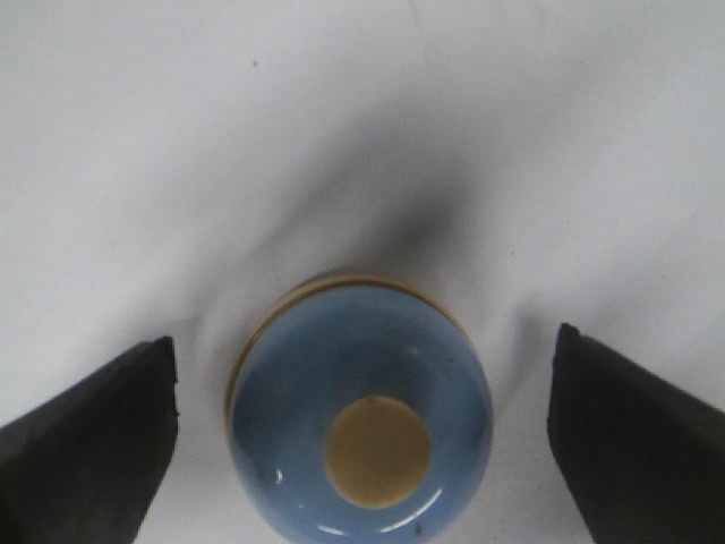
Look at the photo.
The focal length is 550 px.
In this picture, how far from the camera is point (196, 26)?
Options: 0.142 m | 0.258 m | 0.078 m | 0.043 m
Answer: 0.142 m
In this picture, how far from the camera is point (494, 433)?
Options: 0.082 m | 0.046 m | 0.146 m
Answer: 0.146 m
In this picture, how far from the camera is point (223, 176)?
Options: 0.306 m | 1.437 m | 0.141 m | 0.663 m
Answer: 0.141 m
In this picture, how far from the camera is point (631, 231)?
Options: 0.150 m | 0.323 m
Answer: 0.150 m
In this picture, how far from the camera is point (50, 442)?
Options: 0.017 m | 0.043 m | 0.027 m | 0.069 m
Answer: 0.069 m
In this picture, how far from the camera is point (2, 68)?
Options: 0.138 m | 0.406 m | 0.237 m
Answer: 0.138 m
